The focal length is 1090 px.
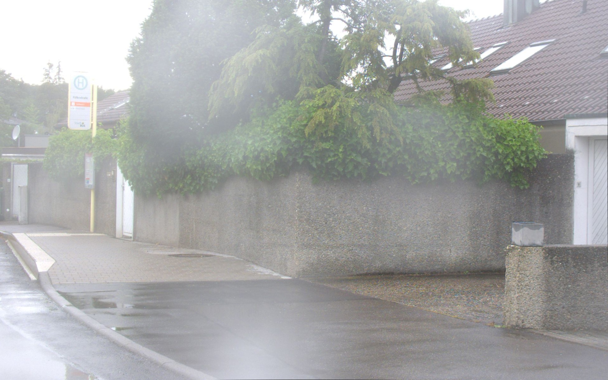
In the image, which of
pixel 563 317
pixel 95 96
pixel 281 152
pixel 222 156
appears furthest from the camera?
pixel 95 96

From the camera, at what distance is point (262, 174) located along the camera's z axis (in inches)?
625

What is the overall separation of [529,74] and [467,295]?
11.9 meters

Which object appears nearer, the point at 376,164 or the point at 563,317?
the point at 563,317

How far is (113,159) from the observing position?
24.4 meters

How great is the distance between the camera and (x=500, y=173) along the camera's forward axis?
15.8 meters

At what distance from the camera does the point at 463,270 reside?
15.9 meters

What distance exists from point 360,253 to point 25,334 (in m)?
6.24

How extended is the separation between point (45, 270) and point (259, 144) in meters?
3.63

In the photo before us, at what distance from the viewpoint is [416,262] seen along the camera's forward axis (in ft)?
51.6

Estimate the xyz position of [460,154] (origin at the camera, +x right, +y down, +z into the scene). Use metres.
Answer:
(2.25, -0.44, 15.37)

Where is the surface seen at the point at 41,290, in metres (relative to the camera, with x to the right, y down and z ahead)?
(-3.36, 1.34, 13.99)

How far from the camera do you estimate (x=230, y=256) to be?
57.4ft

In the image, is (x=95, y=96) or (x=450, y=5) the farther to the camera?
(x=95, y=96)

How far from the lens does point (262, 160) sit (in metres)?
15.8

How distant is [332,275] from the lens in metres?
15.3

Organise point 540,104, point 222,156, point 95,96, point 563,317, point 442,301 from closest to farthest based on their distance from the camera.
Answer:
point 563,317, point 442,301, point 222,156, point 540,104, point 95,96

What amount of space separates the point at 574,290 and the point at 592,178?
6.34 meters

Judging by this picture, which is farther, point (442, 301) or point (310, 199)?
point (310, 199)

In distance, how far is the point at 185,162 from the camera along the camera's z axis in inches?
767

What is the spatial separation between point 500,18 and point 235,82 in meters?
19.8

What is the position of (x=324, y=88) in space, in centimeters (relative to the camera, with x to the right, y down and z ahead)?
(38, -163, 1823)

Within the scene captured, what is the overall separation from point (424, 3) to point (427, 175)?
7.87ft
